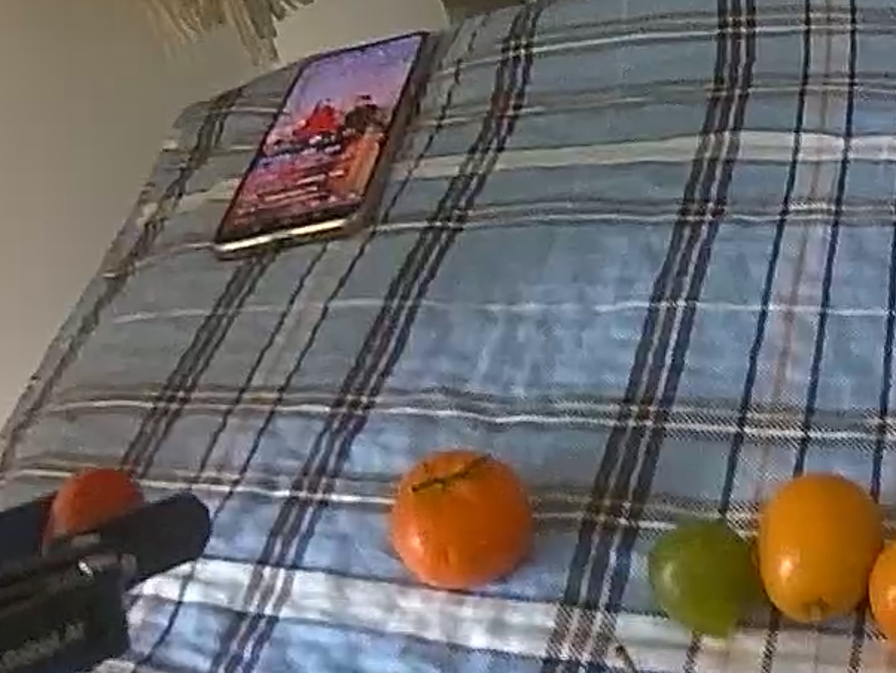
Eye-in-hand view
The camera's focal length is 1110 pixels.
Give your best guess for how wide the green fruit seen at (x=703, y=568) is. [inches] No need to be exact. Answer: around 1 in
